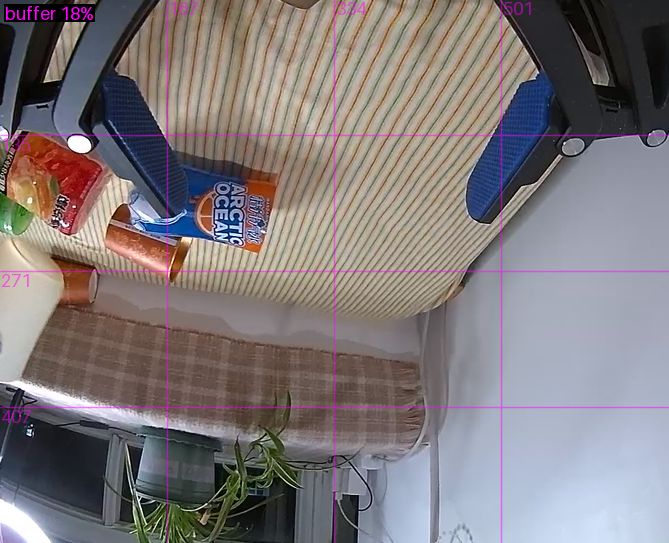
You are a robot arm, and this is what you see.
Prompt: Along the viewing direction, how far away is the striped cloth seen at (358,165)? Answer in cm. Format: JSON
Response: {"result_cm": 29.2}

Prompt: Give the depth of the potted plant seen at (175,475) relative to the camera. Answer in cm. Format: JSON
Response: {"result_cm": 40.2}

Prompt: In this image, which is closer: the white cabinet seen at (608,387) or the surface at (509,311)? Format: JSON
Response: {"result": "white cabinet seen at (608,387)"}

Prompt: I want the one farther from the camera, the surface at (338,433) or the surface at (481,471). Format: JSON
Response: {"result": "surface at (338,433)"}

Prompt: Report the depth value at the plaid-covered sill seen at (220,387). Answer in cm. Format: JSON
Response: {"result_cm": 41.2}

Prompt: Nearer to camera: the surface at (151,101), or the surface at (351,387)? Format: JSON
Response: {"result": "surface at (151,101)"}

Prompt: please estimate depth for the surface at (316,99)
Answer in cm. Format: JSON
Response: {"result_cm": 23.8}

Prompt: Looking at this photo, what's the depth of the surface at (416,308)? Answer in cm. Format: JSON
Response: {"result_cm": 50.3}

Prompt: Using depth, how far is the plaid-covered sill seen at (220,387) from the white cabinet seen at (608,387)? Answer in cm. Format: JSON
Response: {"result_cm": 44.5}

